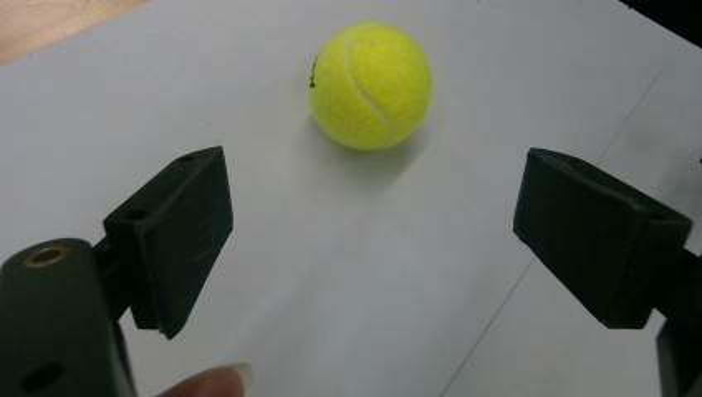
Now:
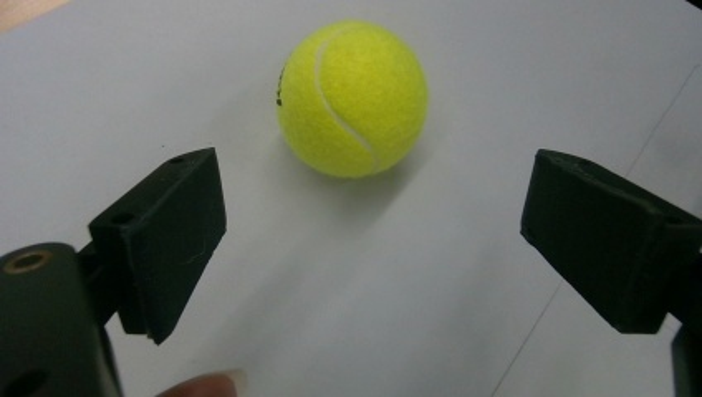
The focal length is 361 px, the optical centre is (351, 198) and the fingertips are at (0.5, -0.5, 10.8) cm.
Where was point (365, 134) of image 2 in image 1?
[382, 108]
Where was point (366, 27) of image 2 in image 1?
[384, 25]
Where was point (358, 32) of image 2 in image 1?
[378, 29]
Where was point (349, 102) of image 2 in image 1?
[371, 81]
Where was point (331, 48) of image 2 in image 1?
[357, 40]
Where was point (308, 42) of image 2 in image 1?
[337, 37]
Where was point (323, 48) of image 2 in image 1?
[350, 40]
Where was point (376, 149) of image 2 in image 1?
[391, 121]
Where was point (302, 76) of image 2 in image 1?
[333, 62]
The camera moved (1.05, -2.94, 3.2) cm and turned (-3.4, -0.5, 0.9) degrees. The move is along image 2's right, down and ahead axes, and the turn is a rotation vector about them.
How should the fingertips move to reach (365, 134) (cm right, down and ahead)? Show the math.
Same point in image 1: (382, 108)
Lens distortion: small
Without the rotation = (382, 108) rotated by (3.4, 0.5, -0.9) degrees = (384, 84)
Parallax in y = 84 - 134 = -50 px
Pixels from centre = 84 - 198 = -114 px
Depth = (focal length * move down - pixels from centre * move ahead) / parallax = (361 * (-2.94) - (-114) * 3.2) / (-50) = (-1061.34 - (-364.8)) / (-50) = -696.54 / (-50) = 13.9 cm
Right of the camera = (x - centre x) * depth / focal length = (365 - 351) * 13.9 / 361 = 0.5 cm
Down from the camera = (y - centre y) * depth / focal length = (134 - 198) * 13.9 / 361 = -2.5 cm
Offset = (right, down, depth) - fingertips = (0.5, -2.5, 13.9) - (0.5, -0.5, 10.8) = (0.0, -2.0, 3.1) cm
Between the fingers? no
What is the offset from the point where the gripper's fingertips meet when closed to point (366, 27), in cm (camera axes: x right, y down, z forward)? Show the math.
Same point in image 1: (384, 25)
Lens distortion: small
Without the rotation = (384, 25) rotated by (3.4, 0.5, -0.9) degrees = (385, -3)
Parallax in y = -3 - 27 = -30 px
Pixels from centre = -3 - 198 = -201 px
Depth = (focal length * move down - pixels from centre * move ahead) / parallax = (361 * (-2.94) - (-201) * 3.2) / (-30) = (-1061.34 - (-643.2)) / (-30) = -418.14 / (-30) = 13.9 cm
Right of the camera = (x - centre x) * depth / focal length = (366 - 351) * 13.9 / 361 = 0.6 cm
Down from the camera = (y - centre y) * depth / focal length = (27 - 198) * 13.9 / 361 = -6.6 cm
Offset = (right, down, depth) - fingertips = (0.6, -6.6, 13.9) - (0.5, -0.5, 10.8) = (0.1, -6.1, 3.1) cm
Between the fingers? no
